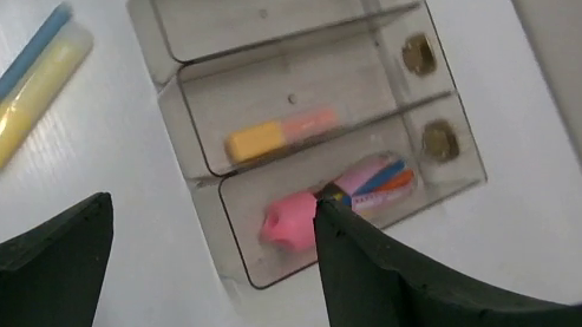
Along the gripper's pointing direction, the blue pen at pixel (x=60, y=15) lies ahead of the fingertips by 8.0 in.
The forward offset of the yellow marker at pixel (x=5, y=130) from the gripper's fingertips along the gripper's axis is 4.7 in.
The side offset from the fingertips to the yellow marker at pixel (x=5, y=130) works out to 5.6 in to the left.
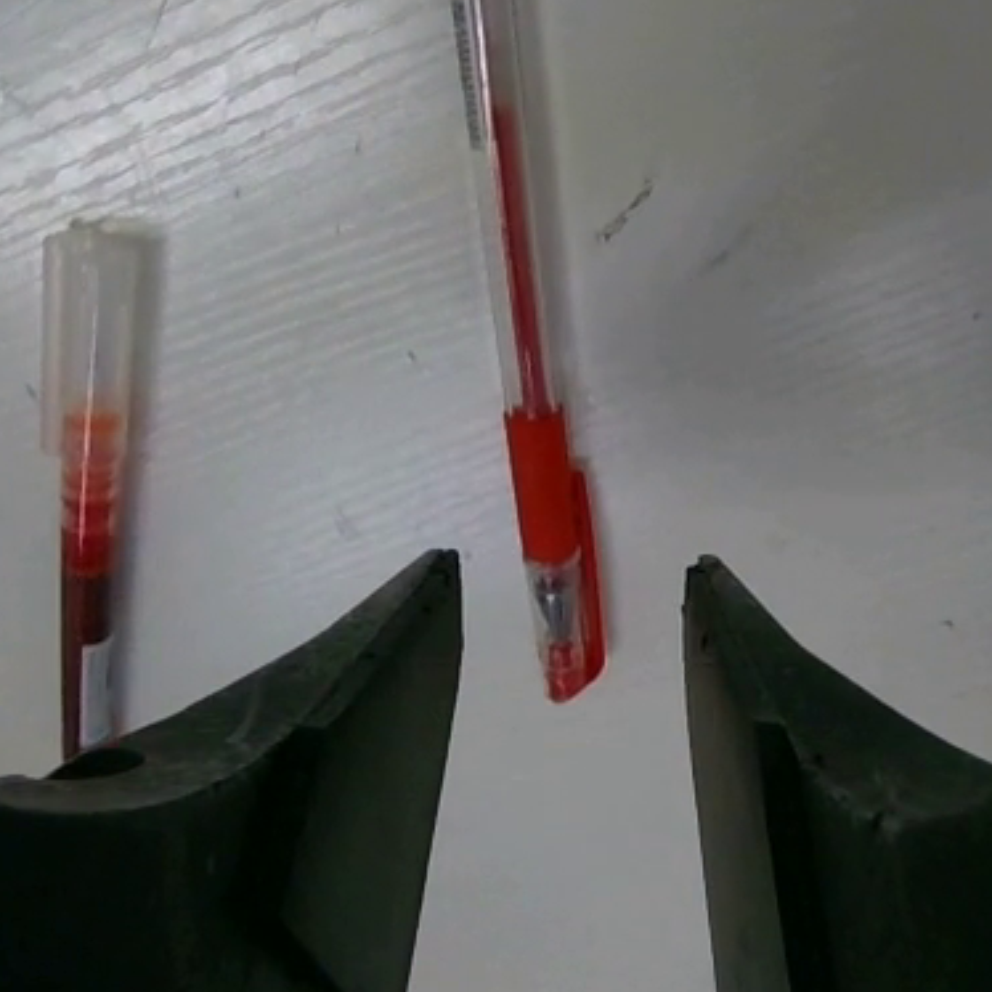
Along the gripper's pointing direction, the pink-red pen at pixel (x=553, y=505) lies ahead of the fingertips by 1.2 in.
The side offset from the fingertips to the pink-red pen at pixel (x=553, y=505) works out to 0.2 in to the left.
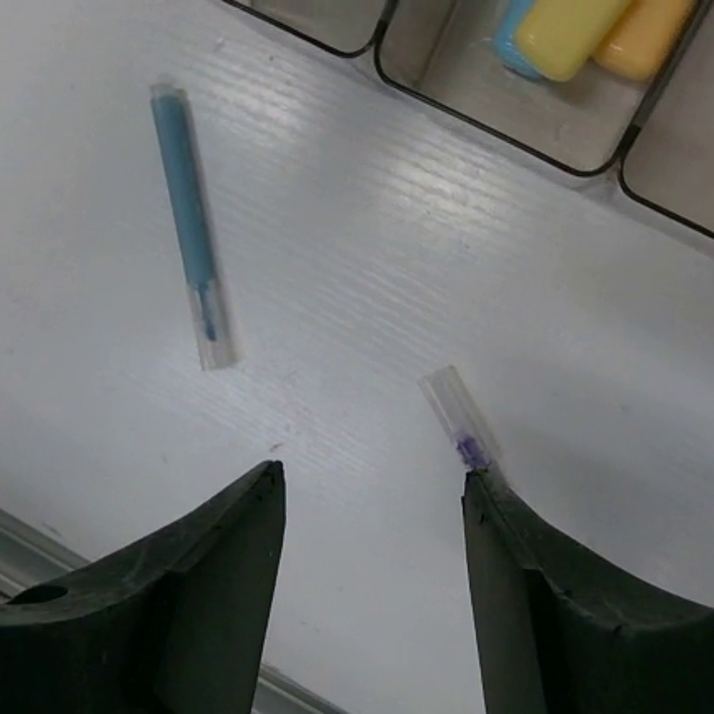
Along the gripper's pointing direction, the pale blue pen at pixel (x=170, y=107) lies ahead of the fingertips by 7.0 in.
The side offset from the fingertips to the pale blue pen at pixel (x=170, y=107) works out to 3.5 in to the left.
